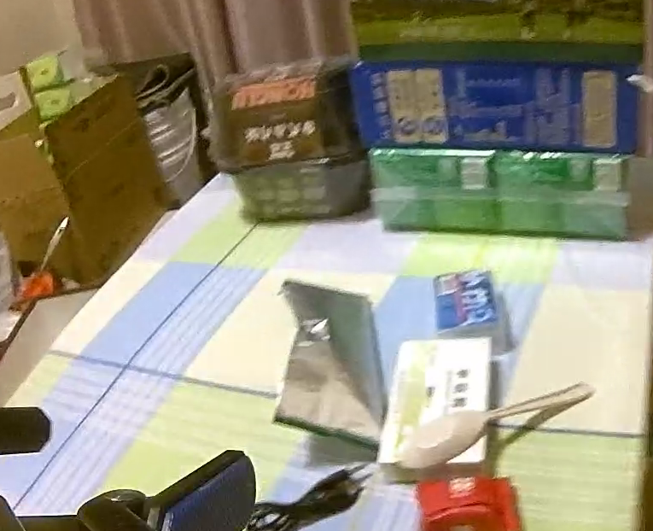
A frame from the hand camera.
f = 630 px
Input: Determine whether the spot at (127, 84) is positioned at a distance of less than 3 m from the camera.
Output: yes
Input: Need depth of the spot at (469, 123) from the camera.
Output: roughly 0.597 m
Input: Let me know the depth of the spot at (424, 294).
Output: roughly 0.594 m
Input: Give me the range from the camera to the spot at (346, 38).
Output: roughly 1.675 m
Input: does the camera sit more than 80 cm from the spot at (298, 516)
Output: no
